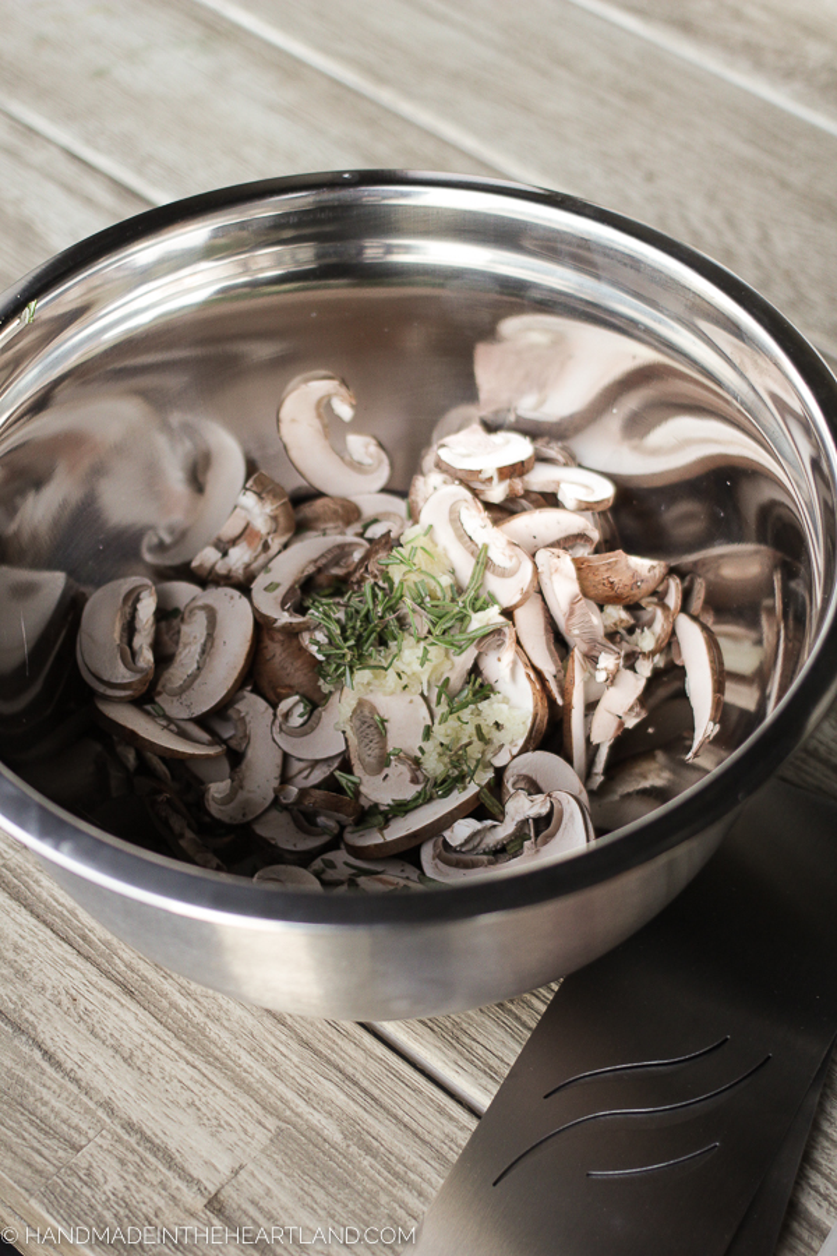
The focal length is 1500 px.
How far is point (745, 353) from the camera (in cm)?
42.2
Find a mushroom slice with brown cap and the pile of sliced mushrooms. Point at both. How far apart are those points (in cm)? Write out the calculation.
Mushroom slice with brown cap: pixel (702, 677), depth ≈ 44.4 cm
Pile of sliced mushrooms: pixel (395, 663), depth ≈ 44.8 cm
Offset across the image ≈ 9.1 cm
Depth offset = 44.8 - 44.4 = 0.4 cm
Total distance = sqrt(offset across the image^2 + depth offset^2) = sqrt(9.1^2 + 0.4^2) = 9.1 cm
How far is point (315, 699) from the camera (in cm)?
46.2
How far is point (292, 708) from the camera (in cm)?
45.5
